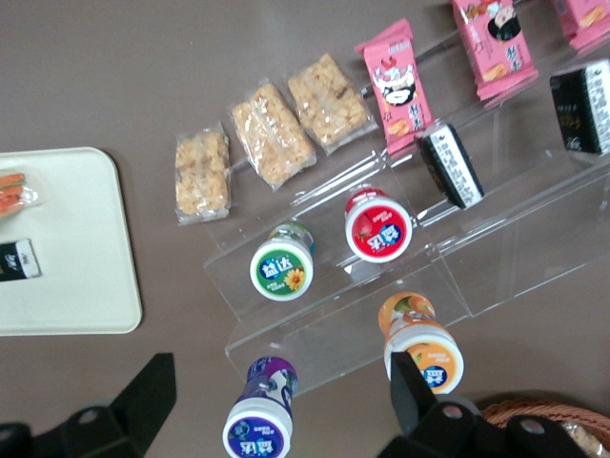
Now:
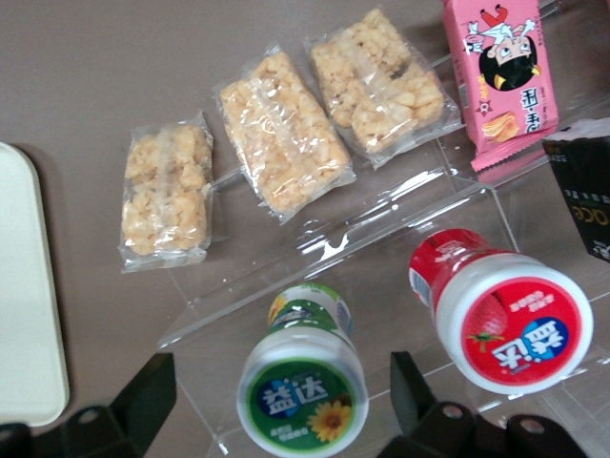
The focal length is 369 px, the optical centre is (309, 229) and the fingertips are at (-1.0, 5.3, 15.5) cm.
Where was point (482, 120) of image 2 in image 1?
[387, 124]
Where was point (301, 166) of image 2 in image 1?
[283, 155]
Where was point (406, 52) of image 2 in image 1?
[344, 82]
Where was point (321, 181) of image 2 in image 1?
[296, 164]
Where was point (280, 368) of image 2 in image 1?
[269, 254]
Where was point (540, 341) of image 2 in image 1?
[388, 235]
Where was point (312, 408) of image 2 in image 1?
[285, 273]
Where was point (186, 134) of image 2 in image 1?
[212, 137]
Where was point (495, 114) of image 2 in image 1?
[394, 120]
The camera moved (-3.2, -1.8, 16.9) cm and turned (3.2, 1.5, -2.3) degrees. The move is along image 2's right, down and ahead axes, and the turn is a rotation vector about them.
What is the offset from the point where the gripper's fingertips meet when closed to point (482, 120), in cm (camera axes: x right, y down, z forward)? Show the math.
Match in image 1: (387, 124)
Lens distortion: small
Without the rotation = (387, 124) rotated by (-3.2, -1.5, 2.3) degrees = (380, 149)
Parallax in x = 380 - 482 = -102 px
Pixels from centre = 380 - 309 = 71 px
Depth = (focal length × move right - pixels from centre × move ahead) / parallax = (369 × (-3.2) - 71 × 16.9) / (-102) = (-1180.8 - 1199.9) / (-102) = -2380.7 / (-102) = 23.3 cm
Right of the camera ≈ 11.1 cm
Down from the camera ≈ -7.0 cm
From the fingertips = (right, down, depth) - fingertips = (11.1, -7.0, 23.3) - (-1.0, 5.3, 15.5) = (12.1, -12.3, 7.8) cm
Between the fingers? no
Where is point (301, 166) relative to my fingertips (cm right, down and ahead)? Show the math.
Match in image 1: (283, 155)
Lens distortion: small
Without the rotation = (283, 155) rotated by (-3.2, -1.5, 2.3) degrees = (276, 175)
Parallax in x = 276 - 301 = -25 px
Pixels from centre = 276 - 309 = -33 px
Depth = (focal length × move right - pixels from centre × move ahead) / parallax = (369 × (-3.2) - (-33) × 16.9) / (-25) = (-1180.8 - (-557.7)) / (-25) = -623.1 / (-25) = 24.9 cm
Right of the camera = (x - centre x) × depth / focal length = (301 - 309) × 24.9 / 369 = -0.5 cm
Down from the camera = (y - centre y) × depth / focal length = (166 - 229) × 24.9 / 369 = -4.3 cm
From the fingertips = (right, down, depth) - fingertips = (-0.5, -4.3, 24.9) - (-1.0, 5.3, 15.5) = (0.5, -9.6, 9.4) cm
Between the fingers? no
